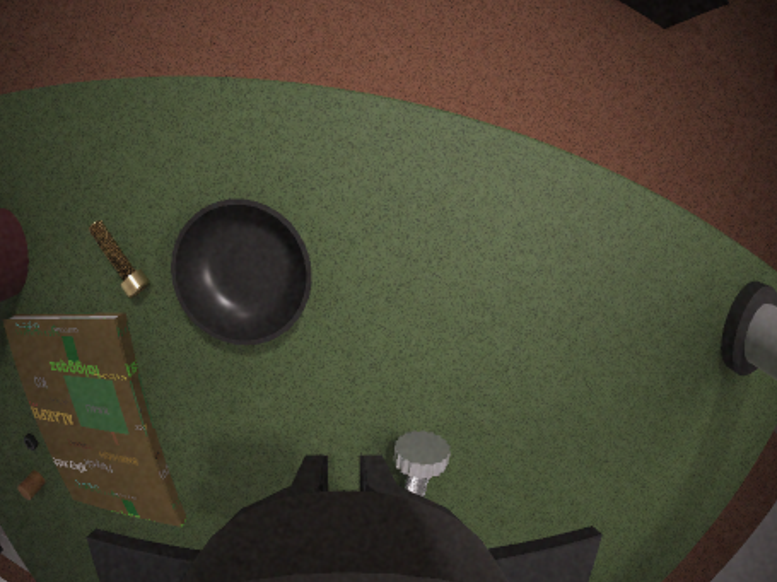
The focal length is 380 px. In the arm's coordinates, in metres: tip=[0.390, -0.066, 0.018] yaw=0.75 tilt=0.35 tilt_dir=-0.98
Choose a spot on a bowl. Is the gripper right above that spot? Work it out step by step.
Bowl: at (241, 272)
Spot straight below the gripper: (352, 366)
Offset right in the picture ≈ -0.068 m
Offset up in the picture ≈ 0.063 m
Picture right, in the arm's axes = (cos(yaw), sin(yaw)) = (cos(0.75), sin(0.75)) = (0.732, 0.682)
Picture up, in the arm's axes = (-sin(yaw), cos(yaw)) = (-0.682, 0.732)
Move = offset right · picture right + offset up · picture up = -0.068 · (0.732, 0.682) + 0.063 · (-0.682, 0.732) = (-0.093, 0.000) m
New position = tip + move = (0.390, -0.066) + (-0.093, 0.000) = (0.297, -0.066) m
Length of the move = √((-0.093)² + 0.000²) = 0.093 m
Lined up (within 0.02 m)? 0.093 ≥ 0.02, so no
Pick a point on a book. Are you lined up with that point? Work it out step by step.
Book: at (94, 412)
Spot straight below the gripper: (352, 366)
Offset right in the picture ≈ -0.211 m
Offset up in the picture ≈ -0.049 m
Picture right, in the arm's axes = (cos(yaw), sin(yaw)) = (cos(0.75), sin(0.75)) = (0.732, 0.682)
Picture up, in the arm's axes = (-sin(yaw), cos(yaw)) = (-0.682, 0.732)
Move = offset right · picture right + offset up · picture up = -0.211 · (0.732, 0.682) + (-0.049) · (-0.682, 0.732) = (-0.121, -0.180) m
New position = tip + move = (0.390, -0.066) + (-0.121, -0.180) = (0.269, -0.246) m
Length of the move = √((-0.121)² + (-0.180)²) = 0.217 m
Lined up (within 0.02 m)? 0.217 ≥ 0.02, so no
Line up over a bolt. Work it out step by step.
Bolt: at (420, 458)
Spot straight below the gripper: (352, 366)
Offset right in the picture ≈ 0.046 m
Offset up in the picture ≈ -0.051 m
Picture right, in the arm's axes = (cos(yaw), sin(yaw)) = (cos(0.75), sin(0.75)) = (0.732, 0.682)
Picture up, in the arm's axes = (-sin(yaw), cos(yaw)) = (-0.682, 0.732)
Move = offset right · picture right + offset up · picture up = 0.046 · (0.732, 0.682) + (-0.051) · (-0.682, 0.732) = (0.068, -0.006) m
New position = tip + move = (0.390, -0.066) + (0.068, -0.006) = (0.458, -0.072) m
Length of the move = √(0.068² + (-0.006)²) = 0.068 m
Lined up already (within 0.02 m)? 0.068 ≥ 0.02, so no
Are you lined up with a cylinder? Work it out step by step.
Cylinder: at (31, 485)
Spot straight below the gripper: (352, 366)
Offset right in the picture ≈ -0.365 m
Offset up in the picture ≈ -0.171 m
Picture right, in the arm's axes = (cos(yaw), sin(yaw)) = (cos(0.75), sin(0.75)) = (0.732, 0.682)
Picture up, in the arm's axes = (-sin(yaw), cos(yaw)) = (-0.682, 0.732)
Move = offset right · picture right + offset up · picture up = -0.365 · (0.732, 0.682) + (-0.171) · (-0.682, 0.732) = (-0.151, -0.374) m
New position = tip + move = (0.390, -0.066) + (-0.151, -0.374) = (0.239, -0.440) m
Length of the move = √((-0.151)² + (-0.374)²) = 0.403 m
Lined up (within 0.02 m)? 0.403 ≥ 0.02, so no
